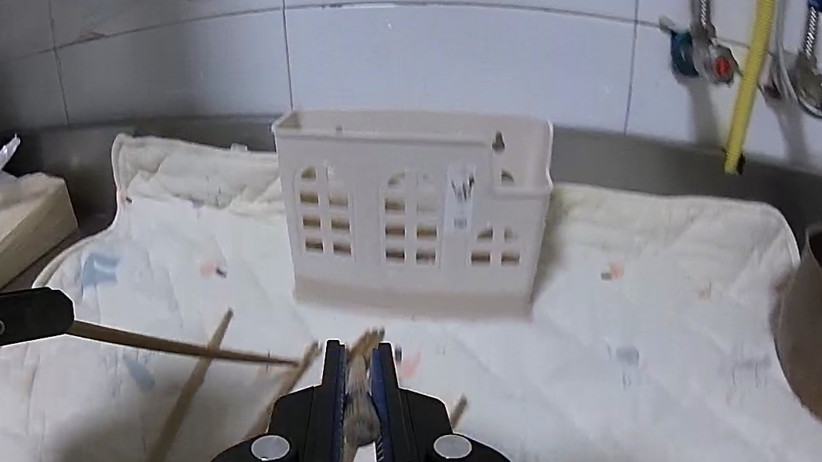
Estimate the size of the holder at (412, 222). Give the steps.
Real size ≈ 18.6 cm
Edges: (287, 209), (546, 217)
Size in the image = √((546 - 287)² + (217 - 209)²) = 259 px
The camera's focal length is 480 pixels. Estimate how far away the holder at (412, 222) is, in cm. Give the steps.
Distance = focal length · real size / size in the image = 480 · 18.6 / 259 = 34.5 cm
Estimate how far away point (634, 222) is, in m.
0.392
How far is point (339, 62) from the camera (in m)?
0.436
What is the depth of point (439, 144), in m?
0.291
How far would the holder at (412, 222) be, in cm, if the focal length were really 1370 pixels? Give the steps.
Distance = focal length · real size / size in the image = 1370 · 18.6 / 259 = 98.4 cm
